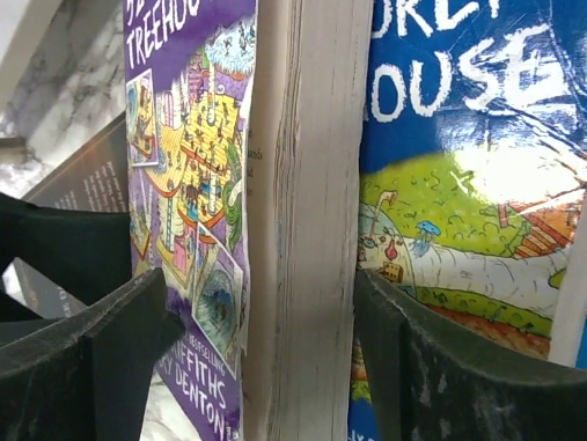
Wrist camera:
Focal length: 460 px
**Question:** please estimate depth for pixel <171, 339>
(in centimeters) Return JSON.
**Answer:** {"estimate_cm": 16.7}

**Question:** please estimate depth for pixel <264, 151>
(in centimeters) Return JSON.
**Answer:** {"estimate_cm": 12.0}

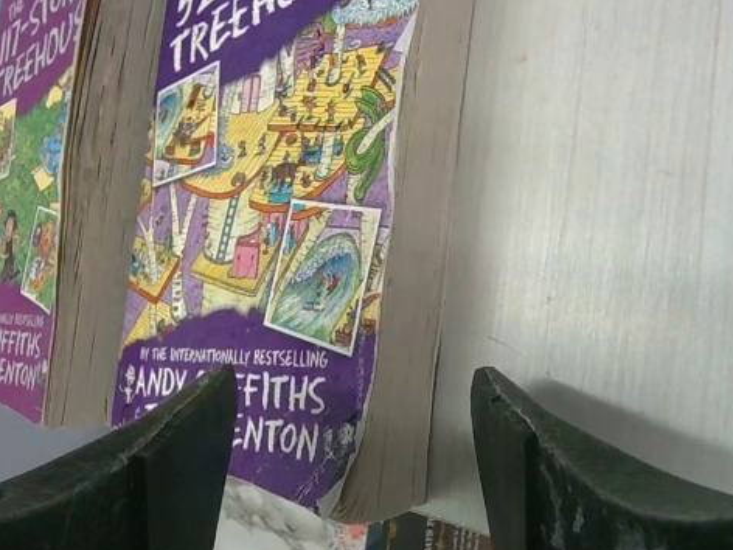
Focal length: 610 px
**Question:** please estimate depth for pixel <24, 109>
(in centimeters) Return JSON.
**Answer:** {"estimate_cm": 28.2}

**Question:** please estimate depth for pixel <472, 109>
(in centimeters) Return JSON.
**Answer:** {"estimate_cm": 17.5}

